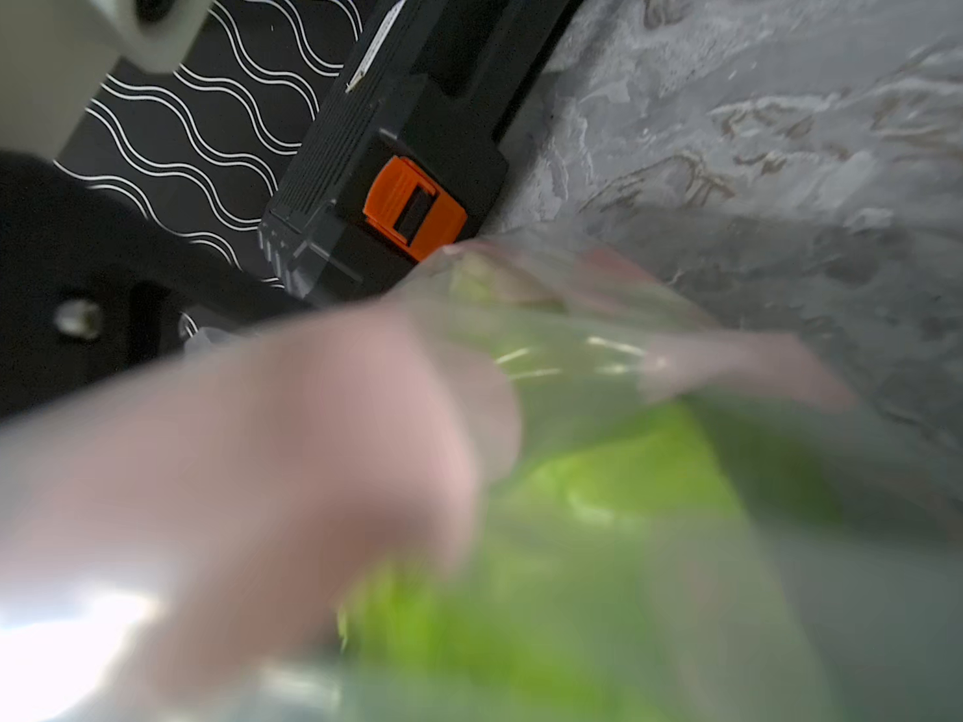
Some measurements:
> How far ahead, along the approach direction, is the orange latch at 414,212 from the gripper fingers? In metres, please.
I'd say 0.169 m.
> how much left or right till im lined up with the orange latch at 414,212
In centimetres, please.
Maybe 2.0 cm to the left.
